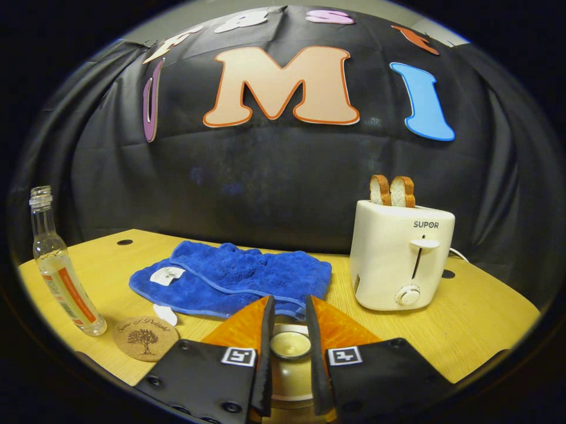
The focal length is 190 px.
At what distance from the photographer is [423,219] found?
0.579 ft

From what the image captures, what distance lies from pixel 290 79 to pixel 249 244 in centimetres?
50.6

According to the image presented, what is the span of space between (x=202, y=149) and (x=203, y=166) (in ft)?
0.170

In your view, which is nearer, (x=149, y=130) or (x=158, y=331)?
(x=158, y=331)

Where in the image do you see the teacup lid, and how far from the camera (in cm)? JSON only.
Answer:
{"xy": [290, 346], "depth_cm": 8.5}

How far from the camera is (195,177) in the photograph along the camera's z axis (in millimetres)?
462

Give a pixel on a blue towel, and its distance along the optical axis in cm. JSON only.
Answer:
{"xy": [233, 277], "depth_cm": 28.1}

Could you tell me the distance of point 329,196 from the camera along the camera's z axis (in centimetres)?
42.7

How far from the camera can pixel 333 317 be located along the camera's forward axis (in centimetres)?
9.4

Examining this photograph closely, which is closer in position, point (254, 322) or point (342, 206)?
point (254, 322)

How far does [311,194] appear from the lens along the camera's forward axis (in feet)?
1.417

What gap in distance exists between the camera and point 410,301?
181mm

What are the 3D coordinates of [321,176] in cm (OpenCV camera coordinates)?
(8.8, -9.2, 41.6)

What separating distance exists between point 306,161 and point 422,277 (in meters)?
0.349

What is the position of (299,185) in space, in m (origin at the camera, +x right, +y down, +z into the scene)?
(0.039, -0.069, 0.430)

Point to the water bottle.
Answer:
(59, 268)

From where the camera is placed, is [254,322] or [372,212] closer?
[254,322]

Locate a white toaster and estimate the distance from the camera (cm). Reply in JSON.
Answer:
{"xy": [401, 259], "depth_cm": 19.3}

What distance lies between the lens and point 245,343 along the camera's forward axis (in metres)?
0.070

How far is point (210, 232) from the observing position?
51.3 cm

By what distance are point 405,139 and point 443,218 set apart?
0.300m
